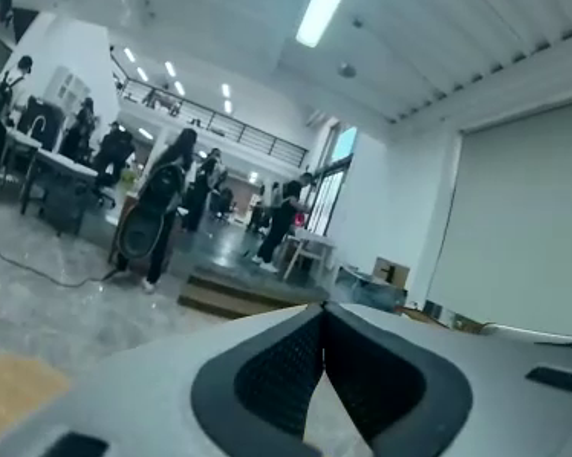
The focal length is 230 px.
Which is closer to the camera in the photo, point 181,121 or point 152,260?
point 152,260

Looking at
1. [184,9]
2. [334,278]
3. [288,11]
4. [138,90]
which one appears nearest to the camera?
[288,11]

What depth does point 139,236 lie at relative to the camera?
71.76 inches

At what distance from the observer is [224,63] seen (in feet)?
7.973

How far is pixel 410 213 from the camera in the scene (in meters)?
2.230

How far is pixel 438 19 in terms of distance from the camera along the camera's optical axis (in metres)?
1.076

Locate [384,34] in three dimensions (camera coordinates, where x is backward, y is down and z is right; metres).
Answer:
(-1.455, -1.664, 0.820)

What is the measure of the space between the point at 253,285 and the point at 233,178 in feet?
11.909

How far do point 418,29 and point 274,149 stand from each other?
3.975 meters

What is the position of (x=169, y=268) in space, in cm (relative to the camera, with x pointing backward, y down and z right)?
(-262.6, 48.3, -135.7)

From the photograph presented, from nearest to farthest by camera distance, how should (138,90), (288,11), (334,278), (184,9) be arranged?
(288,11) < (184,9) < (334,278) < (138,90)

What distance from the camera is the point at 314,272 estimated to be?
3741mm

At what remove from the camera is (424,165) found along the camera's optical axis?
2172 millimetres

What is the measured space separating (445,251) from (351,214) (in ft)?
5.797

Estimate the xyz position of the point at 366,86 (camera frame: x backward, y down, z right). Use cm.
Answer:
(-228.8, -166.3, 92.2)

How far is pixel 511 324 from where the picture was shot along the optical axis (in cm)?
113.5

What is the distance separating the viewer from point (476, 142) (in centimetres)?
172.7

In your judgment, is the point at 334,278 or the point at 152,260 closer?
the point at 152,260

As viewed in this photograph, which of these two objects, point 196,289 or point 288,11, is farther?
point 196,289

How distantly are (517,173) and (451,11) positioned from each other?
1.379 m

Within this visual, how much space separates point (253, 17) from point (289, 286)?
310.8cm

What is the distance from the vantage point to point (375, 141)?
11.146ft

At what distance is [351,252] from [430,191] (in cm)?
147.4
